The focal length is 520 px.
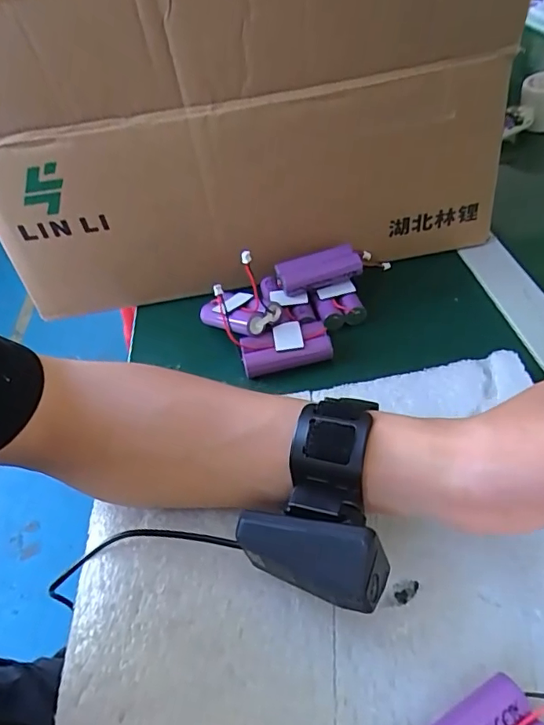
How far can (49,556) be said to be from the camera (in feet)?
3.62

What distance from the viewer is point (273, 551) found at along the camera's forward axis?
0.810 feet

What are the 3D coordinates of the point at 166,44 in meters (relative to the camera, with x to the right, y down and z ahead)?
(-0.064, -0.196, 0.314)

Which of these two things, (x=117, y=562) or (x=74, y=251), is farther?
(x=74, y=251)

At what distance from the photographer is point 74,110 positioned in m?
0.34

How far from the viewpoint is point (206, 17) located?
0.30 metres

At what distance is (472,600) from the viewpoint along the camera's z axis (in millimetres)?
252

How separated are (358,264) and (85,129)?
0.717 feet

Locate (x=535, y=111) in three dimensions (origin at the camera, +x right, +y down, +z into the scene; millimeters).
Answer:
(335, -319, 638)

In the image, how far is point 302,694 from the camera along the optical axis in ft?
0.76

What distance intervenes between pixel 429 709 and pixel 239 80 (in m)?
0.36

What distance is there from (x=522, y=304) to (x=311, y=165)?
0.672ft

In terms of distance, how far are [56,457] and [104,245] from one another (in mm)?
193

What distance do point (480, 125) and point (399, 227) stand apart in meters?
0.10

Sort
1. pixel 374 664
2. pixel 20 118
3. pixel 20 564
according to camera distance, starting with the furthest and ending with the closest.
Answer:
pixel 20 564
pixel 20 118
pixel 374 664

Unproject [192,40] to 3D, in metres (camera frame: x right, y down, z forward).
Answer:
(-0.048, -0.197, 0.312)

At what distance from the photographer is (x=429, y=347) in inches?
16.03

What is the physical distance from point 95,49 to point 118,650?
1.102 feet

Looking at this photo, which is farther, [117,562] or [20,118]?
[20,118]

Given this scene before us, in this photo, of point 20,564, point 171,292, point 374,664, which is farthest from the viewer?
point 20,564

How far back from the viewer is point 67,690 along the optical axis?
0.805ft

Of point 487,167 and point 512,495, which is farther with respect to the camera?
point 487,167

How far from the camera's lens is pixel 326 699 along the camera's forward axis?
22.9cm
